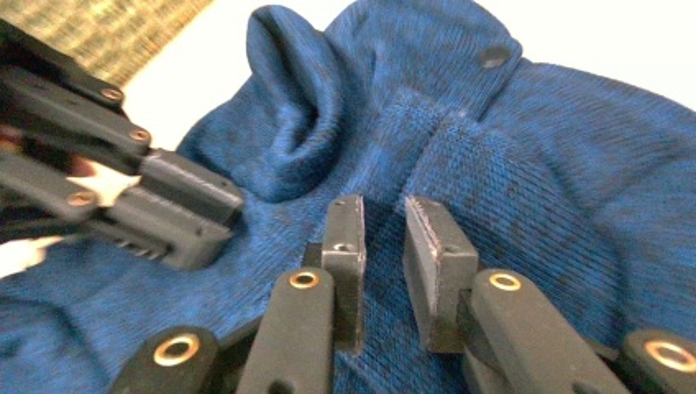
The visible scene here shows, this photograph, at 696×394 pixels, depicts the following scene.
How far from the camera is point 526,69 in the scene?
0.428 ft

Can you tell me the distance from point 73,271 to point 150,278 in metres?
0.042

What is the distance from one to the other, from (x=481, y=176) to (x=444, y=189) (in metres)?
0.011

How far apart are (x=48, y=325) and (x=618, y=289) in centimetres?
21.1

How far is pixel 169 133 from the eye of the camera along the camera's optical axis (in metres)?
0.201

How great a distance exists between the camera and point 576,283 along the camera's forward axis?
3.46 inches

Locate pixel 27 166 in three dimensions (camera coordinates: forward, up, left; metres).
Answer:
(0.106, 0.009, 0.096)

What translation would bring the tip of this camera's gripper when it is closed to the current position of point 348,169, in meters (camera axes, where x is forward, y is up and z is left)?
(0.022, 0.017, 0.008)

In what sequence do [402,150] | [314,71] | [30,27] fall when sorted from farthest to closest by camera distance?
[30,27] > [314,71] > [402,150]

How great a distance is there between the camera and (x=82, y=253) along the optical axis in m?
0.165

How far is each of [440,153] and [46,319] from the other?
0.183 m

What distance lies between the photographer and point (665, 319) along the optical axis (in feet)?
0.266

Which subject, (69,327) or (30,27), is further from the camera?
(30,27)

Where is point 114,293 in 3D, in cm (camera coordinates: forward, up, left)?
(16.1, -4.4, 10.6)

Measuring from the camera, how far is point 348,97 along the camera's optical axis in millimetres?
146

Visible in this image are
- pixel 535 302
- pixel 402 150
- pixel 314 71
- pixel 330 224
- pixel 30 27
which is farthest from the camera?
pixel 30 27

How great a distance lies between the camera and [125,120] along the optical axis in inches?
5.40

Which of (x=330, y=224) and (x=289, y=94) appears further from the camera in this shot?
(x=289, y=94)

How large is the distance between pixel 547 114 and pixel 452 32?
0.054 metres

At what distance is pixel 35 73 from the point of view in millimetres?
133

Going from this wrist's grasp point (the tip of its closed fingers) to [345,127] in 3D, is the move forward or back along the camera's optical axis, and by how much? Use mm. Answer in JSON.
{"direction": "forward", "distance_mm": 28}

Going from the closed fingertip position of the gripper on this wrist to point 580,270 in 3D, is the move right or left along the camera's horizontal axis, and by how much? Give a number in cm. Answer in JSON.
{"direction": "right", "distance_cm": 4.9}

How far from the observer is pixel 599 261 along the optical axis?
8.8cm

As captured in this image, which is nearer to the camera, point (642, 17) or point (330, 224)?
point (330, 224)

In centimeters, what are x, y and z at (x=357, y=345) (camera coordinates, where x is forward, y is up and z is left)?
(7.3, -3.1, -0.2)

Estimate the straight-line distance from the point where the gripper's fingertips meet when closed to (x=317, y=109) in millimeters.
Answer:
55

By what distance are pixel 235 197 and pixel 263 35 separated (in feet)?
0.211
